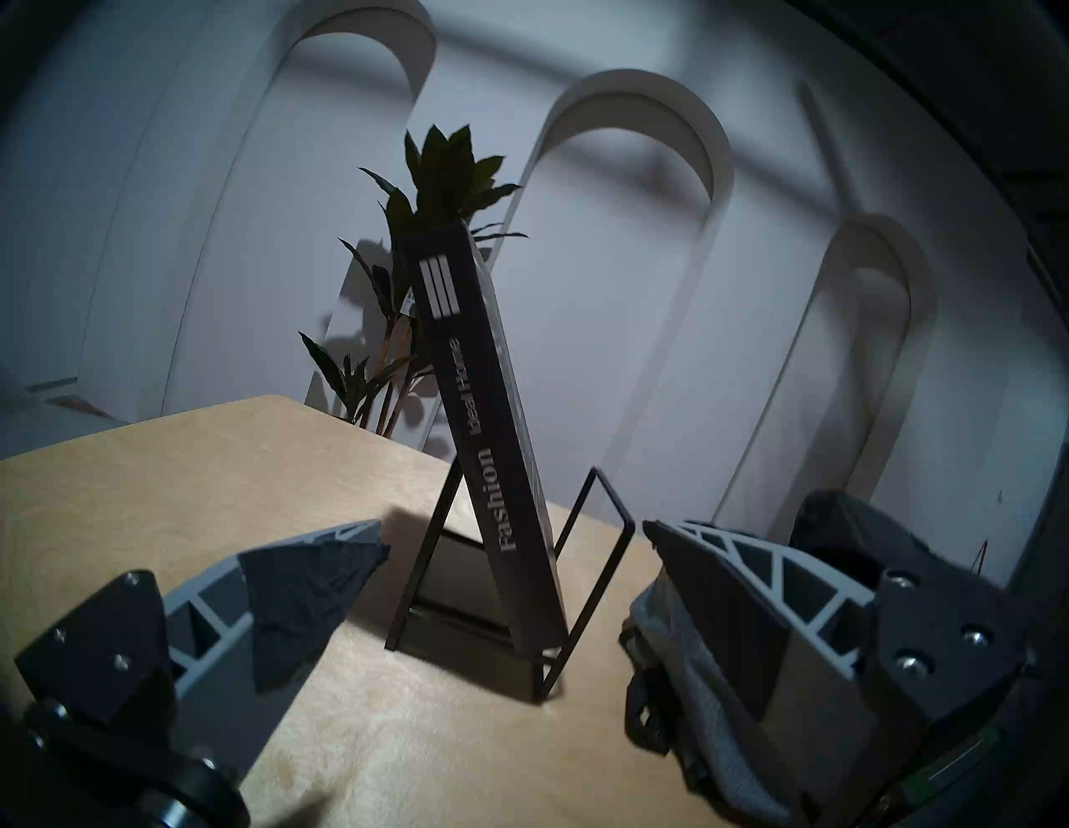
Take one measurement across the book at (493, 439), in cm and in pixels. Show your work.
Actual span ≈ 24.7 cm
Edges: (435, 228), (551, 648)
Apparent span = √((551 - 435)² + (648 - 228)²) = 436 px
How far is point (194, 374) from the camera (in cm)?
172.6
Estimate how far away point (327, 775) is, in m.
0.16
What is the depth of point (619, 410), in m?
1.83
